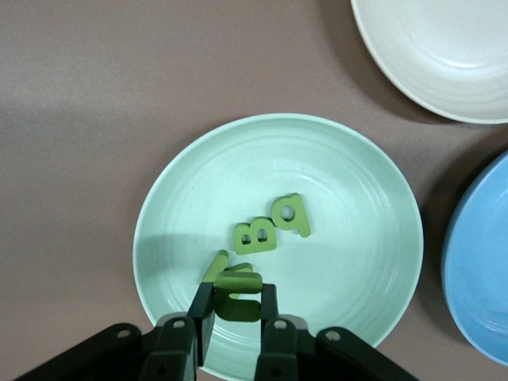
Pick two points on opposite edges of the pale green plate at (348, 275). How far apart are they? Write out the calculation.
True size ≈ 18.7 cm
Opposite edges: (141, 210), (421, 238)
Apparent size = √((421 − 141)² + (238 − 210)²) = 281 px
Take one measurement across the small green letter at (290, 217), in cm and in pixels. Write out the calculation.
True size ≈ 2.3 cm
Opposite edges: (274, 222), (305, 213)
Apparent size = √((305 − 274)² + (222 − 213)²) = 32 px
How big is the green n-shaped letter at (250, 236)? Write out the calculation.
True size ≈ 3.0 cm
Opposite edges: (233, 239), (275, 232)
Apparent size = √((275 − 233)² + (239 − 232)²) = 43 px
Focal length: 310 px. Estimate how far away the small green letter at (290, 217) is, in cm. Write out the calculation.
Distance from the camera = focal length × true size / apparent size = 310 × 2.3 / 32 = 22.3 cm
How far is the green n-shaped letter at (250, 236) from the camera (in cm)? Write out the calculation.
Distance from the camera = focal length × true size / apparent size = 310 × 3.0 / 43 = 21.6 cm
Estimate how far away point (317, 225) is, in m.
0.228
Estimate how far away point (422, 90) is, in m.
0.203
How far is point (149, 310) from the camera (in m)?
0.208
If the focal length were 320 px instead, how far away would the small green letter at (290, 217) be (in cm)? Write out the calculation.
Distance from the camera = focal length × true size / apparent size = 320 × 2.3 / 32 = 23.0 cm
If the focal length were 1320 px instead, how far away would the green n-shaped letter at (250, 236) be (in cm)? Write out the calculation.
Distance from the camera = focal length × true size / apparent size = 1320 × 3.0 / 43 = 92.1 cm
